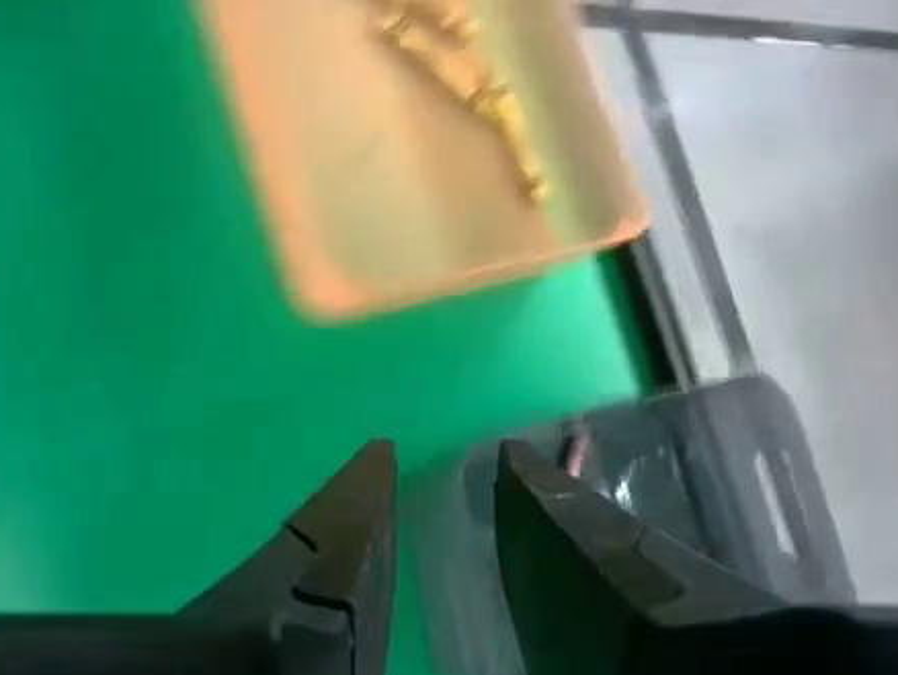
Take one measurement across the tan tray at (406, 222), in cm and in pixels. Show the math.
Physical size ≈ 19.0 cm
Edge pixels: (254, 172), (586, 66)
Apparent size = √((586 − 254)² + (172 − 66)²) = 349 px
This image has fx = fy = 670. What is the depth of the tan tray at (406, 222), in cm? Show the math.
Depth = focal length × physical size / apparent size = 670 × 19.0 / 349 = 36.5 cm
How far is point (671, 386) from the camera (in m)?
0.402
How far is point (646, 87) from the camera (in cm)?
171.5
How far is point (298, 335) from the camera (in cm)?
32.9
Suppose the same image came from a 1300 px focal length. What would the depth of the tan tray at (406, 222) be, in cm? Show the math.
Depth = focal length × physical size / apparent size = 1300 × 19.0 / 349 = 70.8 cm
